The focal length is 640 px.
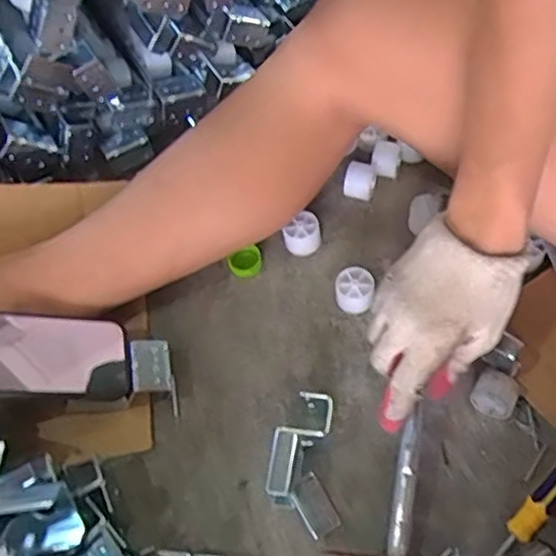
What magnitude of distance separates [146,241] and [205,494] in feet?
0.682

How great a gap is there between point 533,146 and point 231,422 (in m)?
0.319

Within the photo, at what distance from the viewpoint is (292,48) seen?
0.550m

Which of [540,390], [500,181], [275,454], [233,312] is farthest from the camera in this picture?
[233,312]

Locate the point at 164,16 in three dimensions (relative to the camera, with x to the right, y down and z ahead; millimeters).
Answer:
(-98, -231, 590)

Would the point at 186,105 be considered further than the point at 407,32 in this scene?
Yes

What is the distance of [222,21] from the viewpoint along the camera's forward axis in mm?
615

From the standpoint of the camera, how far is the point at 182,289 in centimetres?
60.7

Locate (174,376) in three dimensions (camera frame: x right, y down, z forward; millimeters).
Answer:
(-86, 84, 561)

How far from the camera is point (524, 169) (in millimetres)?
421

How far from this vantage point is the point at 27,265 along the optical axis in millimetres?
557

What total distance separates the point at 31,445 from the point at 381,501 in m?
0.285

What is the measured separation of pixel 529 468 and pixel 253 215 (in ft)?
1.020

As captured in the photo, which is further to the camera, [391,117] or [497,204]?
[391,117]

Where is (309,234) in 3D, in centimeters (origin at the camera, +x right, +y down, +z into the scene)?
(3.1, -4.0, 59.9)

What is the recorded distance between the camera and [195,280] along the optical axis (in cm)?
60.7

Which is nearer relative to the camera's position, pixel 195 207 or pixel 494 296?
pixel 494 296

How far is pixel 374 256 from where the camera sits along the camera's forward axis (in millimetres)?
604

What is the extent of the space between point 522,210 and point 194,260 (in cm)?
28.3

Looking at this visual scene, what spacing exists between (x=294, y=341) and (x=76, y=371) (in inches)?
7.03

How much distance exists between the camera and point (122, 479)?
52.5 cm

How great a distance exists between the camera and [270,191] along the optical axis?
56.2 centimetres

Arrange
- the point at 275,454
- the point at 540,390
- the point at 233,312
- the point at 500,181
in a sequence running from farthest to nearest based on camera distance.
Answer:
the point at 233,312
the point at 540,390
the point at 275,454
the point at 500,181
